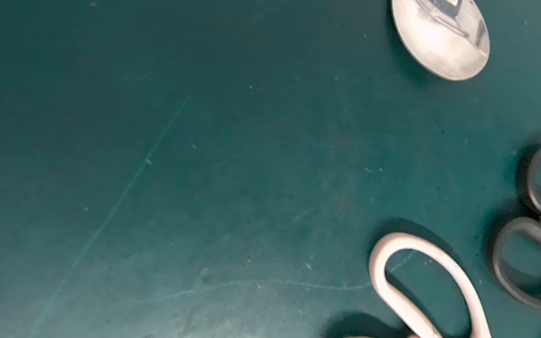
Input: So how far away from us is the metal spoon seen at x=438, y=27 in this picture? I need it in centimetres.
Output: 15.3 cm
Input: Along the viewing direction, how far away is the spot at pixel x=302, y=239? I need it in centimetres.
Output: 16.9 cm
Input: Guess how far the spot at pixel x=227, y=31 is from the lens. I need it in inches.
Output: 6.2 in
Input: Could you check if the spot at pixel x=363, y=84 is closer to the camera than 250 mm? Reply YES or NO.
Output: YES
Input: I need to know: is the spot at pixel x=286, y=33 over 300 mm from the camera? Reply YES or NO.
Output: NO
